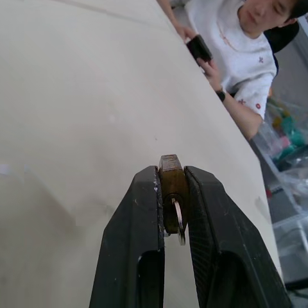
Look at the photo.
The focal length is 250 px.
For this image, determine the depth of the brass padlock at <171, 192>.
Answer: 9.1 cm
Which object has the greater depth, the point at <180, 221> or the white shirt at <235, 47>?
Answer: the white shirt at <235, 47>
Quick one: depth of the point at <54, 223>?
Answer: 10.8 cm
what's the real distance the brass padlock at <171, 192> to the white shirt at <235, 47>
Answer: 96.3 cm
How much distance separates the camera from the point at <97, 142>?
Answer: 15.8 cm
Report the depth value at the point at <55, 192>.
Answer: 11.6 cm
